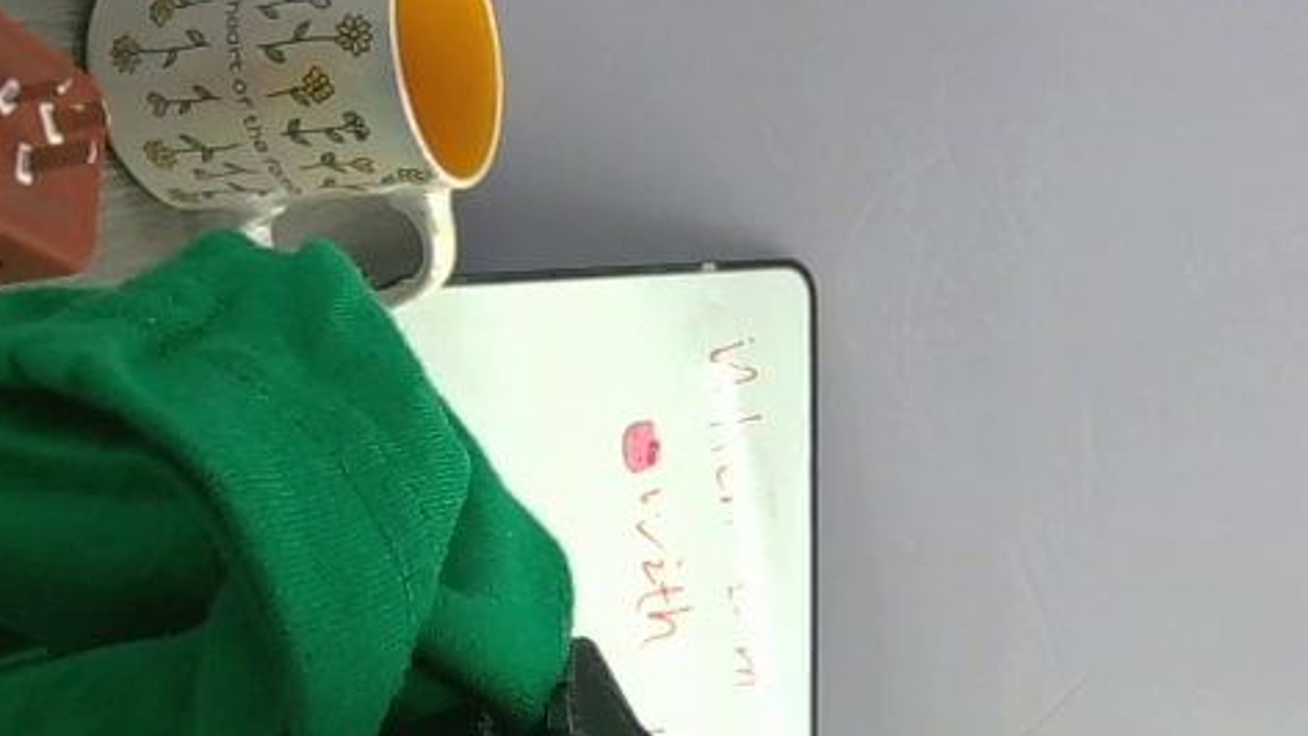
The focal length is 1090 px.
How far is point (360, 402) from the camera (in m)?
0.119
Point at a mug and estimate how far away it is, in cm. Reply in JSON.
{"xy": [283, 73], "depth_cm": 33.5}
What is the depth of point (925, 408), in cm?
65.9
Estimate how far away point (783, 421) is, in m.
0.655
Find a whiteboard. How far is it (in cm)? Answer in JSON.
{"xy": [640, 399], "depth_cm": 58.8}
